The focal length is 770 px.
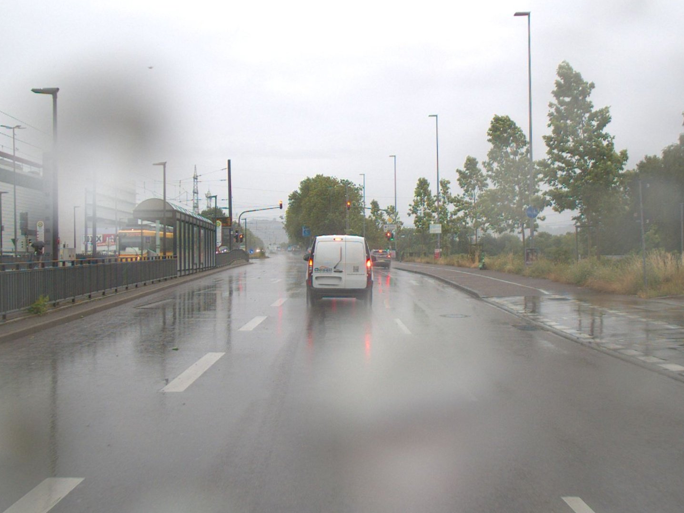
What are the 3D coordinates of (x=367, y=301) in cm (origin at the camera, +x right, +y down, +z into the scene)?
(65, 110, 1976)

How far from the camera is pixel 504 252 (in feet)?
174

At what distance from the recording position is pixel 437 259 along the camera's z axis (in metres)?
64.5

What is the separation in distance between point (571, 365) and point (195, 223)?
3094 centimetres

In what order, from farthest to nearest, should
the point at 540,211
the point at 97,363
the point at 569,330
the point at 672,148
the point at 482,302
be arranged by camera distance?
the point at 672,148 → the point at 540,211 → the point at 482,302 → the point at 569,330 → the point at 97,363

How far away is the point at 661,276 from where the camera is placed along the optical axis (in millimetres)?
23368

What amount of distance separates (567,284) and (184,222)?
17915 millimetres

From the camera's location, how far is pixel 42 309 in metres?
15.1

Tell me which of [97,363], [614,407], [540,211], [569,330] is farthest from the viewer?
[540,211]

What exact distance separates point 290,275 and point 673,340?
31.9ft

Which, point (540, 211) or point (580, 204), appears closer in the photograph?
point (580, 204)

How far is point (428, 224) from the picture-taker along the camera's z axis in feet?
228

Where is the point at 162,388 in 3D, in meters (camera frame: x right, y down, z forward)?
(-1.89, 1.32, 8.11)

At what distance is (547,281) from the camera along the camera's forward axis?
29927 mm

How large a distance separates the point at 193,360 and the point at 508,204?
36.0m

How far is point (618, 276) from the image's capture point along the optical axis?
964 inches

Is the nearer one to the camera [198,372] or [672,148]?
[198,372]

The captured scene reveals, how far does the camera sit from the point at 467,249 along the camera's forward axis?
57.6m

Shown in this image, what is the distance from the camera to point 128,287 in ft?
77.2

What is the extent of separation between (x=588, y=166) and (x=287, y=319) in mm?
18002

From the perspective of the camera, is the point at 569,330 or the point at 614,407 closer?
the point at 614,407

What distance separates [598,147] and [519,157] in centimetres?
1368

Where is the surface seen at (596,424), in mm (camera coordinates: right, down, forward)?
(2303, 1447, 6943)
